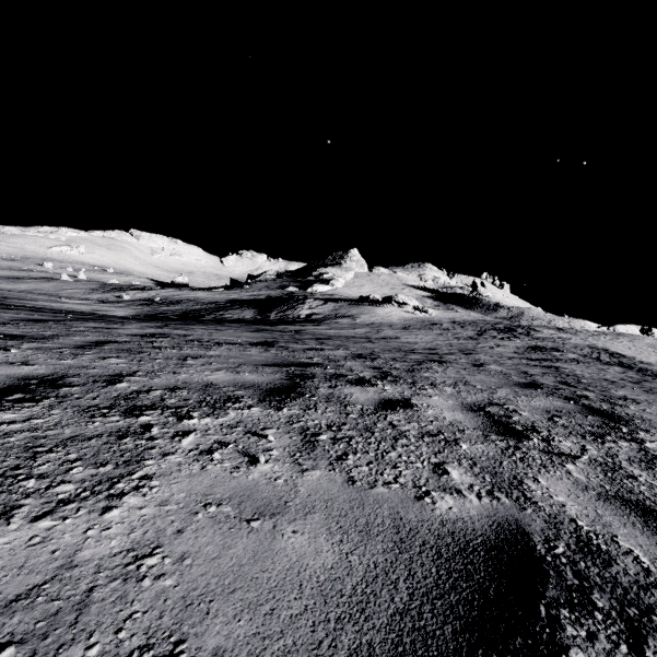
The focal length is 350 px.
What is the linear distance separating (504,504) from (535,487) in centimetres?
42

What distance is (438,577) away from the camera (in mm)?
1276

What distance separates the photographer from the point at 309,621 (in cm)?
102

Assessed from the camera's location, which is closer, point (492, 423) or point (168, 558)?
point (168, 558)

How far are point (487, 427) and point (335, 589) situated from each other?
253 cm

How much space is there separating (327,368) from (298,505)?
3.57 metres

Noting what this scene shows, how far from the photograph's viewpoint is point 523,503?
1921 millimetres

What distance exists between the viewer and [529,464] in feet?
8.21

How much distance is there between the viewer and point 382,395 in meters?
3.94

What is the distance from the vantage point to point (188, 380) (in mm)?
3401

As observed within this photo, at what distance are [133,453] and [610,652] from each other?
80.0 inches

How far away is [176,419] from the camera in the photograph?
7.78ft

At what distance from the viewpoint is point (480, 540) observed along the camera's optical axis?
1.53 metres

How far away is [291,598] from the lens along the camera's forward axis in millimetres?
1092

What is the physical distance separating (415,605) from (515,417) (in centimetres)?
315

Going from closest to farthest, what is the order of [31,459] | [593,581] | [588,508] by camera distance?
[593,581] → [31,459] → [588,508]

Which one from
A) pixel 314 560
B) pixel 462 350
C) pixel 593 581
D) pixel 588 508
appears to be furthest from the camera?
pixel 462 350

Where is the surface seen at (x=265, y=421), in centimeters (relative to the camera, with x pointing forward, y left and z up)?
(258, 47, -68)

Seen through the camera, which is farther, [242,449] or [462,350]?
[462,350]

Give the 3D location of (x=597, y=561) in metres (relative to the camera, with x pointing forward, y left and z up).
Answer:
(1.51, -1.13, -0.98)

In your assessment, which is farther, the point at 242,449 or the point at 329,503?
the point at 242,449

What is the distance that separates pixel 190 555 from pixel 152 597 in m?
0.18

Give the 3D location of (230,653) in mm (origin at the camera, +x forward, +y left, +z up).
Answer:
(902, 250, -823)
